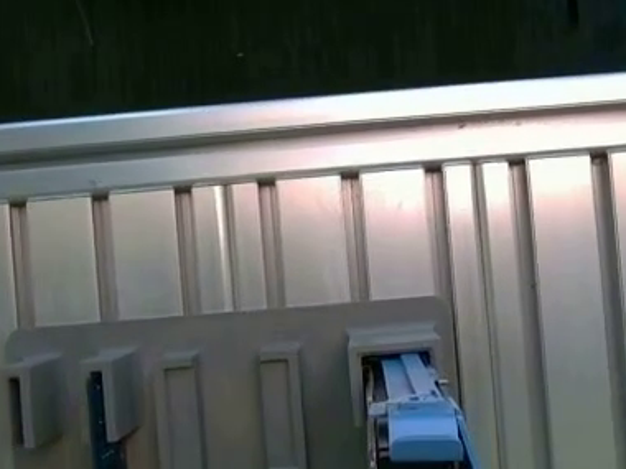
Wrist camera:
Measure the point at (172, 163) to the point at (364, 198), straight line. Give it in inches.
About 3.6 inches
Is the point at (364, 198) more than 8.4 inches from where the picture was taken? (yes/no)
Yes
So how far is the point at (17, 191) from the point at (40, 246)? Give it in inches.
About 1.1 inches
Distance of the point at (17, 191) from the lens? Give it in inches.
About 12.6 inches
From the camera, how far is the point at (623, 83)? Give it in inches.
About 11.7 inches
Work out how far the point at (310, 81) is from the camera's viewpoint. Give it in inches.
About 44.0 inches
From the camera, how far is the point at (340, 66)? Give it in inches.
About 43.9 inches
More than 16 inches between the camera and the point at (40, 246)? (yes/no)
No
